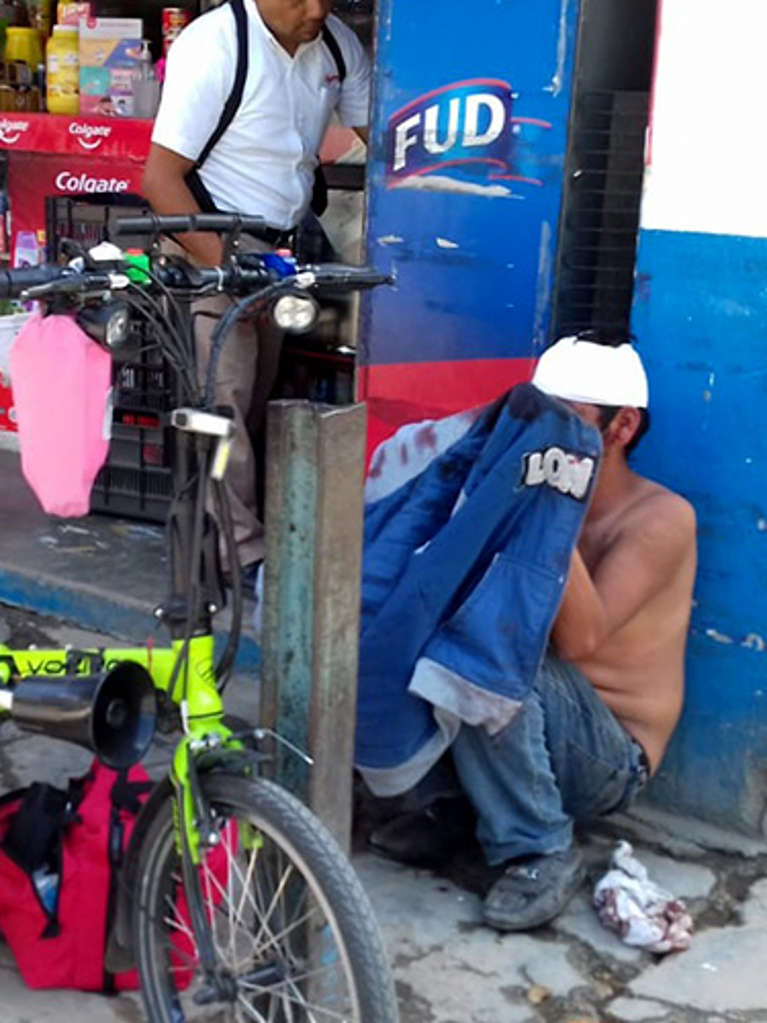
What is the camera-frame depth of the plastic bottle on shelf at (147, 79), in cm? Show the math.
Opposite edges: (147, 41), (137, 118)
Physical span across the view ≈ 27.7 cm
Span in pixels = sqrt((147 - 137)^2 + (118 - 41)^2) = 78 px
Focal length ≈ 1650 px
Distance from the camera = focal length * physical span / span in pixels = 1650 * 27.7 / 78 = 586.0 cm
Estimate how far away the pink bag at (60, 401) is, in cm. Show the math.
Opposite edges: (60, 314), (60, 518)
Physical span across the view ≈ 33.3 cm
Span in pixels = 518 - 314 = 204 px
Distance from the camera = focal length * physical span / span in pixels = 1650 * 33.3 / 204 = 269.3 cm
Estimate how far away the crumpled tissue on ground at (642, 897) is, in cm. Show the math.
Opposite edges: (609, 860), (688, 946)
Physical span across the view ≈ 24.0 cm
Span in pixels = sqrt((688 - 609)^2 + (946 - 860)^2) = 117 px
Distance from the camera = focal length * physical span / span in pixels = 1650 * 24.0 / 117 = 338.5 cm
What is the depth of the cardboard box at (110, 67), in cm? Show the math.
Opposite edges: (115, 18), (115, 116)
Physical span across the view ≈ 35.7 cm
Span in pixels = 116 - 18 = 98 px
Distance from the camera = focal length * physical span / span in pixels = 1650 * 35.7 / 98 = 601.1 cm
